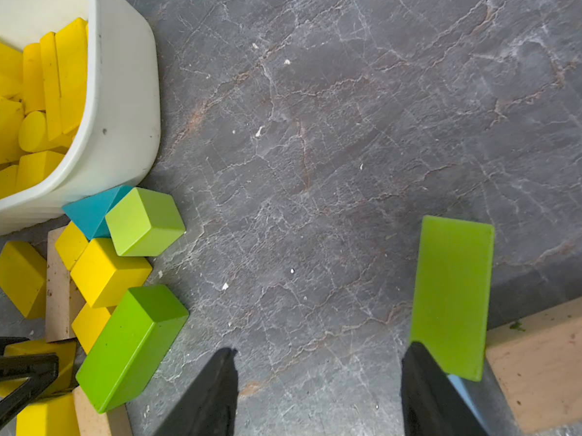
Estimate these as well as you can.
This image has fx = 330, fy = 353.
How far left/right must the TCP travel to sit in line with the white bin at pixel (123,97) (centimeters)? A rough figure will do. Don't use digits.
Answer: left: twelve centimetres
In the gripper's own coordinates, how far up or down is the white bin at pixel (123,97) from its approach axis (centimeters)? A rough figure will do. Don't use digits.
Answer: up: four centimetres
